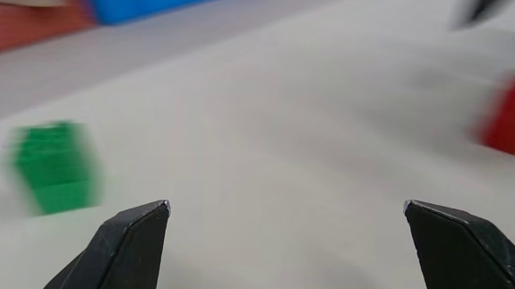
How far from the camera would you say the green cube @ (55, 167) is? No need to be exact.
18 centimetres

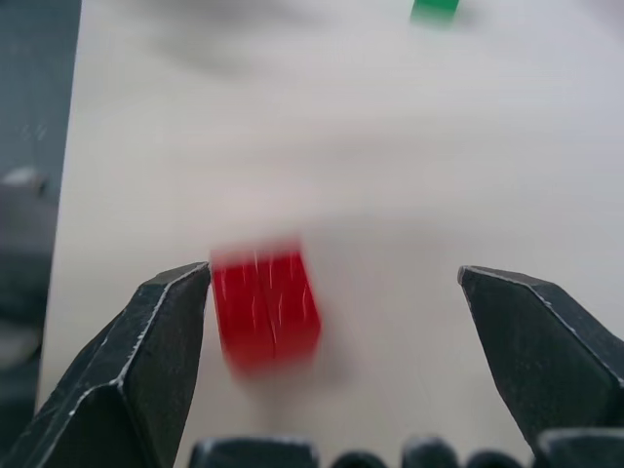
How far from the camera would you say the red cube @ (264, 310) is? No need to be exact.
12 centimetres

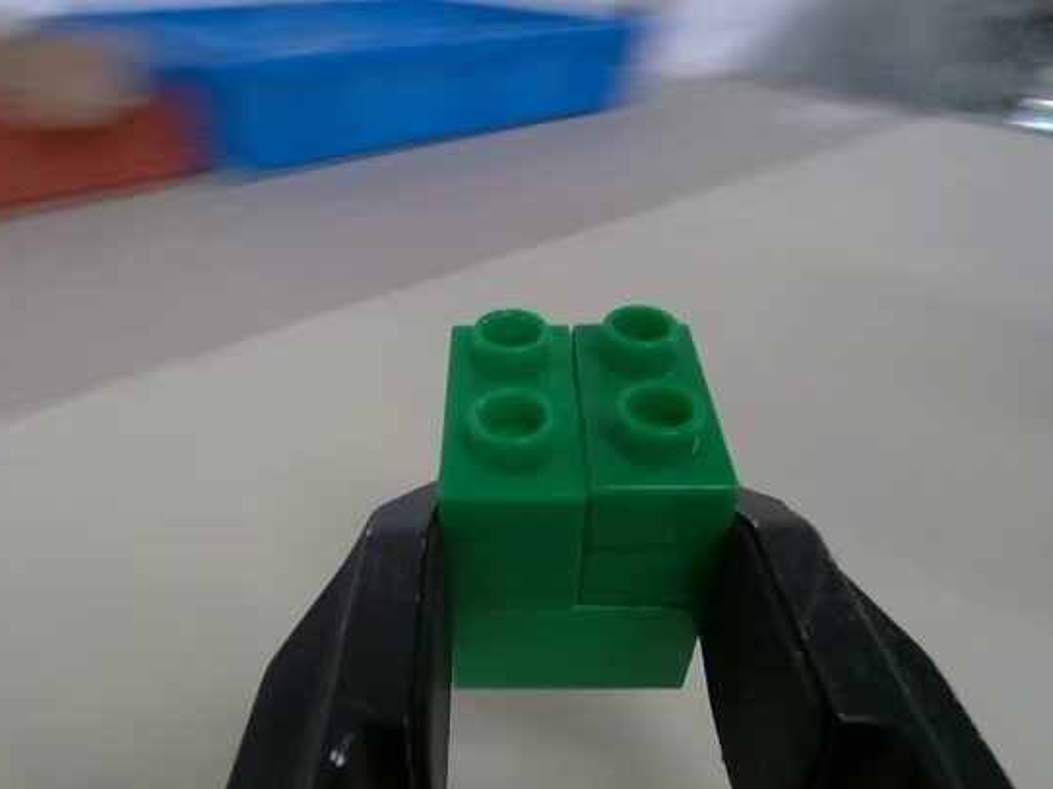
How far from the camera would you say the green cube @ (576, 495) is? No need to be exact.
8 centimetres

